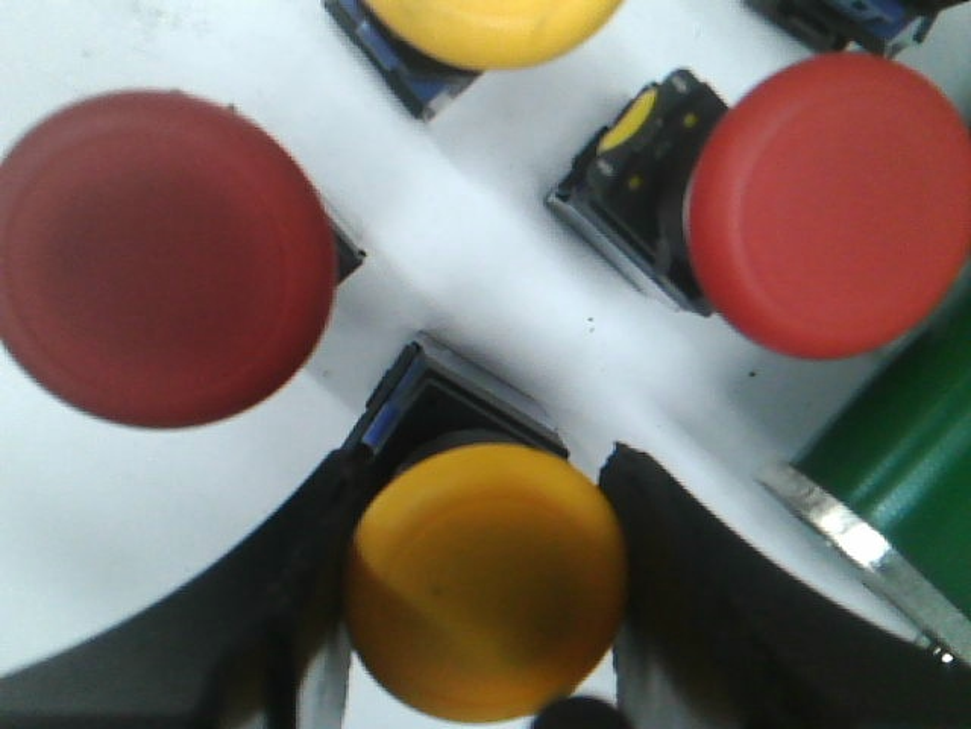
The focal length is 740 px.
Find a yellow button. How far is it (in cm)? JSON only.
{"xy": [487, 577], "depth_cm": 9.6}
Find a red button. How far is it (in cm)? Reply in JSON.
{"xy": [161, 257], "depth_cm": 8.3}
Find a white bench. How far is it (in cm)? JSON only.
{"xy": [455, 245], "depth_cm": 16.3}
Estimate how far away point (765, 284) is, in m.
0.094
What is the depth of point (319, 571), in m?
0.090
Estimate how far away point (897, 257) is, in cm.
9.5
